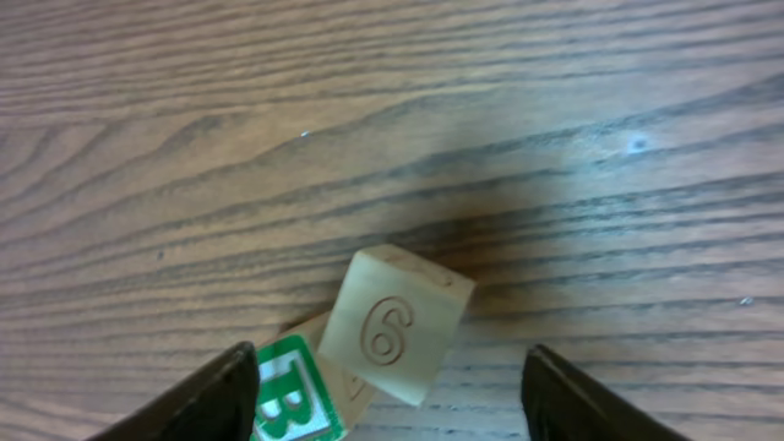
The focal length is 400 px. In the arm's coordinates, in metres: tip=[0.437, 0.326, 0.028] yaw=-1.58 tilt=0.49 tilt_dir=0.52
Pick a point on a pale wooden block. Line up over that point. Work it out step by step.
Pale wooden block: pixel (349, 391)
Going straight down, the gripper lands at: (389, 362)
Gap right in the picture: about -0.014 m
Gap up in the picture: about -0.014 m
Picture right, in the arm's axes = (cos(yaw), sin(yaw)) = (cos(-1.58), sin(-1.58)) = (-0.009, -1.000)
Picture up, in the arm's axes = (-sin(yaw), cos(yaw)) = (1.000, -0.009)
Move = gap right * picture right + gap up * picture up = -0.014 * (-0.009, -1.000) + (-0.014) * (1.000, -0.009) = (-0.014, 0.014) m
New position = tip + move = (0.437, 0.326) + (-0.014, 0.014) = (0.423, 0.340) m
Distance to move = sqrt((-0.014)^2 + 0.014^2) = 0.01980 m
Already lined up (within 0.02 m)? 0.01980 < 0.02, so yes
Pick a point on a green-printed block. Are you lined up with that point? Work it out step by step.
Green-printed block: pixel (298, 415)
Going straight down, the gripper lands at: (389, 362)
Gap right in the picture: about -0.025 m
Gap up in the picture: about -0.018 m
Picture right, in the arm's axes = (cos(yaw), sin(yaw)) = (cos(-1.58), sin(-1.58)) = (-0.009, -1.000)
Picture up, in the arm's axes = (-sin(yaw), cos(yaw)) = (1.000, -0.009)
Move = gap right * picture right + gap up * picture up = -0.025 * (-0.009, -1.000) + (-0.018) * (1.000, -0.009) = (-0.018, 0.025) m
New position = tip + move = (0.437, 0.326) + (-0.018, 0.025) = (0.419, 0.351) m
Distance to move = sqrt((-0.018)^2 + 0.025^2) = 0.031 m
Lined up (within 0.02 m)? 0.031 >= 0.02, so no
